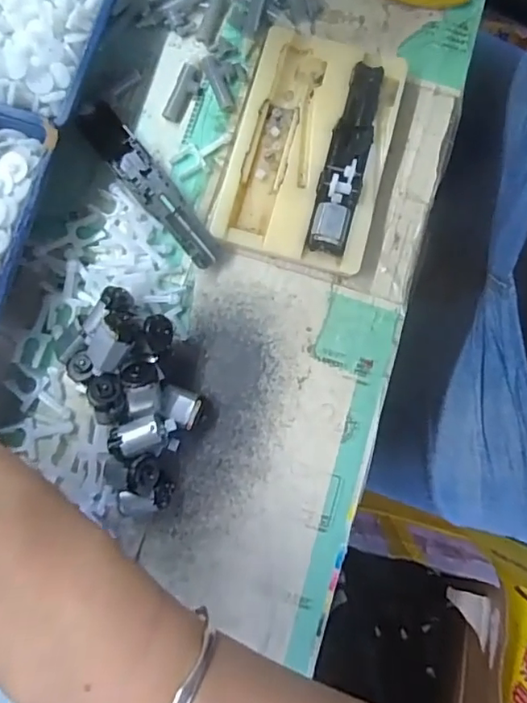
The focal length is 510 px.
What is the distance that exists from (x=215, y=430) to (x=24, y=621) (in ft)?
0.43

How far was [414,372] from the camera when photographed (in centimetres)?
47.6

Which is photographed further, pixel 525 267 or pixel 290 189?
pixel 525 267

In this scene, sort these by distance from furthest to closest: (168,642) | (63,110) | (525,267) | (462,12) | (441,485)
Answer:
(441,485), (525,267), (462,12), (63,110), (168,642)

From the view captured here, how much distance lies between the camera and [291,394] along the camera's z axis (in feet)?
1.02

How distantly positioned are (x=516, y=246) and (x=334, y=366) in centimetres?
20.8

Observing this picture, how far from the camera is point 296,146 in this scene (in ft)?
0.93

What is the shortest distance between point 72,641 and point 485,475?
31.3 centimetres

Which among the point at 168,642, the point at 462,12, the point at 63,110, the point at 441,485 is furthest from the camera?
the point at 441,485

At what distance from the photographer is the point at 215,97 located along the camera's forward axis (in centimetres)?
29.6

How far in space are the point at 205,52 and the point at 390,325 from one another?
207mm

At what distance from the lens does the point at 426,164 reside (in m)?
0.30

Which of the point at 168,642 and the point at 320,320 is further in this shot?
the point at 320,320

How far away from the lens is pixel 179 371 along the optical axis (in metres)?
0.31

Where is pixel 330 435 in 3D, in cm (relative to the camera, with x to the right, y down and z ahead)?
(3.9, 4.3, 31.3)

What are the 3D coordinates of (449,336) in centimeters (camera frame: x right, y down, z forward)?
(16.9, -1.9, 47.2)

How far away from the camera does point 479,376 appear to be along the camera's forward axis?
42.3cm

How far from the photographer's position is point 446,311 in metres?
0.47

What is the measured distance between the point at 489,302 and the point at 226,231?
264mm

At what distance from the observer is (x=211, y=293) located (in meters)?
0.31

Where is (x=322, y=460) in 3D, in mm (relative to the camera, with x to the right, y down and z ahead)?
(34, 56, 313)

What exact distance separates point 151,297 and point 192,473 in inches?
4.00
